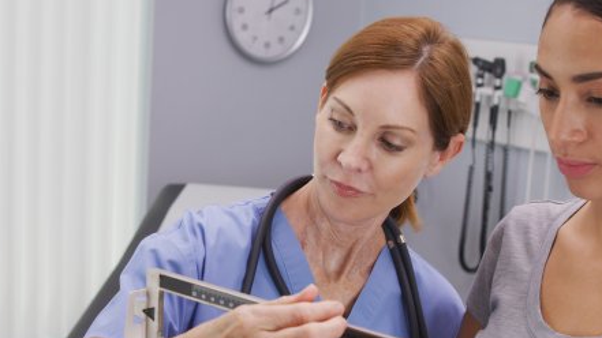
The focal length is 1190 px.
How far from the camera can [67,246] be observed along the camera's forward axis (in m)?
3.44

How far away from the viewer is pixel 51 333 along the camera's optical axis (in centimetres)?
345

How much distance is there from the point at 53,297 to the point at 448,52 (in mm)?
2370

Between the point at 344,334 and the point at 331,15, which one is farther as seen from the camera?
the point at 331,15

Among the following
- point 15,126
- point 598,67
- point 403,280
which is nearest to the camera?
point 598,67

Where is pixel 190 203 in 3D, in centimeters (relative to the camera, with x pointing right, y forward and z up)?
(-30, 324, -9)

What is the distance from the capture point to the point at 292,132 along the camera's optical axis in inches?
150

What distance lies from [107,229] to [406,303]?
226 centimetres

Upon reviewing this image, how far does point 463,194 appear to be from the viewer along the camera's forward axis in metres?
3.53

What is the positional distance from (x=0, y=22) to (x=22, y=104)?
0.23 meters

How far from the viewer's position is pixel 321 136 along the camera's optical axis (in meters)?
1.29

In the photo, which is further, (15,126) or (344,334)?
(15,126)

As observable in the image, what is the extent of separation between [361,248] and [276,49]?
2.35 meters

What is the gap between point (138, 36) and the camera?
348cm

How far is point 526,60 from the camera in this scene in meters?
3.26

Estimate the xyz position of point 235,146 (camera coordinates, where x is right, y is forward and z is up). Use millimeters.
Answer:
(-202, 3688, 68)

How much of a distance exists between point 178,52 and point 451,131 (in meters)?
2.28

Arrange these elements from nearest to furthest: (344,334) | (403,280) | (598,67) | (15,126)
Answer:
1. (344,334)
2. (598,67)
3. (403,280)
4. (15,126)

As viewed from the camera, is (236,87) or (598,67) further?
(236,87)

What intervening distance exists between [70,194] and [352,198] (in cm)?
228

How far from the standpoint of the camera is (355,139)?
1.26 m

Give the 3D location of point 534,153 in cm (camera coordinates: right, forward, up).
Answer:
(64, 329, 4)

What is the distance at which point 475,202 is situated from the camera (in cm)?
348
